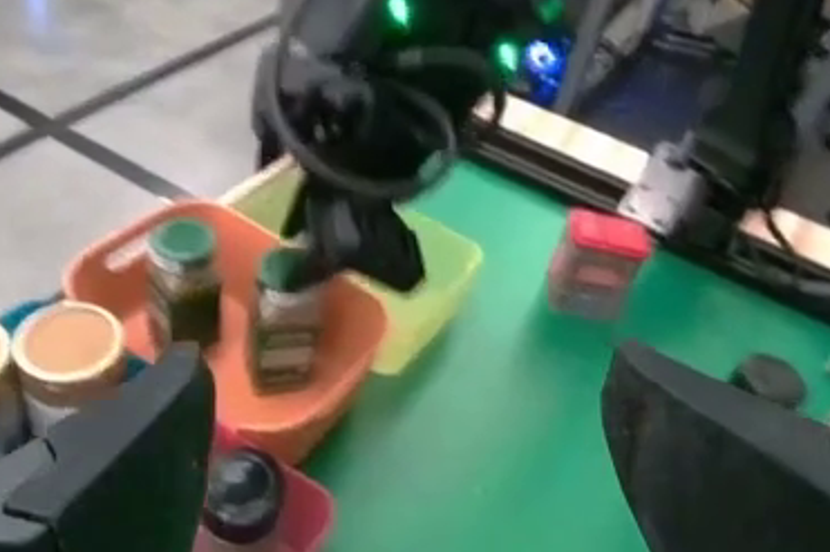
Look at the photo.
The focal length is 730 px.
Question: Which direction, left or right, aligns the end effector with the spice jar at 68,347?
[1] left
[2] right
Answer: 1

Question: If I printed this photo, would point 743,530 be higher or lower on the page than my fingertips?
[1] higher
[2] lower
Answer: 2

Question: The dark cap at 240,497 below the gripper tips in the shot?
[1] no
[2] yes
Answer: 2

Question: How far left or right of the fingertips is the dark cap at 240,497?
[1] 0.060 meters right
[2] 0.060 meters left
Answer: 2

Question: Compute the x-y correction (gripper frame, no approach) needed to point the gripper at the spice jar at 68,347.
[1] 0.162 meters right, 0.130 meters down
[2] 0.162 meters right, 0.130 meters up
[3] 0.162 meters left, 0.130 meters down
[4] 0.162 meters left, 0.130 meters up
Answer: 3

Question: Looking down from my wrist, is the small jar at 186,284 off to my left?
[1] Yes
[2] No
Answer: 1

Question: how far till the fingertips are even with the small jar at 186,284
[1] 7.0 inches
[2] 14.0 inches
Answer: 2

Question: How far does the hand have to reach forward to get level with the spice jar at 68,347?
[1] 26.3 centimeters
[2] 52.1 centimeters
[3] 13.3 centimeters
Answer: 1

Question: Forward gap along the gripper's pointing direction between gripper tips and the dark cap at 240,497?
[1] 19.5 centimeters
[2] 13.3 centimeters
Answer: 1

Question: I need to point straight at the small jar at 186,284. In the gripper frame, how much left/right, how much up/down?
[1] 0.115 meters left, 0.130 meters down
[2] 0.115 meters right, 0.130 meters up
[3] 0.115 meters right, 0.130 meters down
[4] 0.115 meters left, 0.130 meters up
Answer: 1

